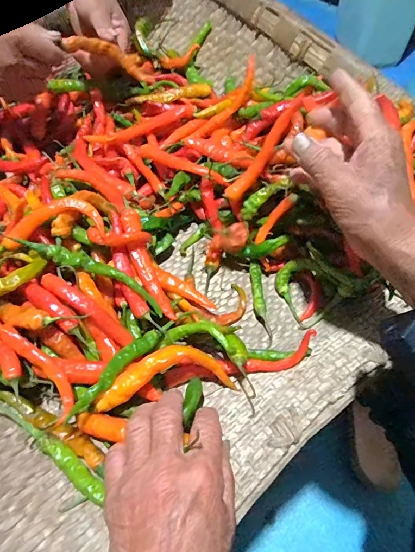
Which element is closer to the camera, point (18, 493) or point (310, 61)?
point (18, 493)

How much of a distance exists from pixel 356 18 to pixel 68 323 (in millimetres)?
1447

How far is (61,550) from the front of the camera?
25.8 centimetres

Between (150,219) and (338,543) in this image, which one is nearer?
(150,219)

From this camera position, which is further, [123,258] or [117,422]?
[123,258]

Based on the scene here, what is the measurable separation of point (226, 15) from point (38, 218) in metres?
0.435

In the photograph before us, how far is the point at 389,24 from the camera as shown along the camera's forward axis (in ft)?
4.083

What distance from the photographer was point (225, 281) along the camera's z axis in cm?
41.6

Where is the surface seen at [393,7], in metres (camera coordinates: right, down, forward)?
(0.564, -0.815, 1.196)

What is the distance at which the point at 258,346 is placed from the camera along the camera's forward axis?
0.373 metres

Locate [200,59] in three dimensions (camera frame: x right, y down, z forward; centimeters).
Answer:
(-1.0, -33.2, 60.3)

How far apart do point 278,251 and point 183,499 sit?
255 mm

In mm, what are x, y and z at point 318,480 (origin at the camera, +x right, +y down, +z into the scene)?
(181, 334, 644)

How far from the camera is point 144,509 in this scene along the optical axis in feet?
0.764

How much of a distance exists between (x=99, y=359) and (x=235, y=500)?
0.150 m

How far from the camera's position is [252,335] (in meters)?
0.387

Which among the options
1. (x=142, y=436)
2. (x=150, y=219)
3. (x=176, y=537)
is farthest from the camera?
(x=150, y=219)

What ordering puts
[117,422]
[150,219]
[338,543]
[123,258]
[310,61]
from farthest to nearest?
[338,543]
[310,61]
[150,219]
[123,258]
[117,422]

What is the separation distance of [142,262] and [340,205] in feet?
0.584

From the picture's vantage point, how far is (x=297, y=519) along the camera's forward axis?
24.42 inches

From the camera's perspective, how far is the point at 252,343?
38.0cm

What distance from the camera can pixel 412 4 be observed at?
1216 mm

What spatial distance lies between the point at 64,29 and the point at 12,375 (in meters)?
0.452
